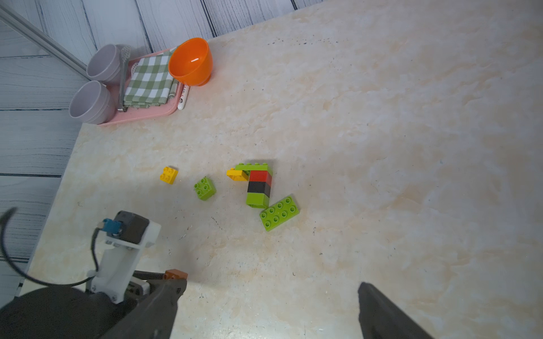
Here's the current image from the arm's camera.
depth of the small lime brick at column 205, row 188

36.7 cm

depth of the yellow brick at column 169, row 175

42.0 cm

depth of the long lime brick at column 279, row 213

32.2 cm

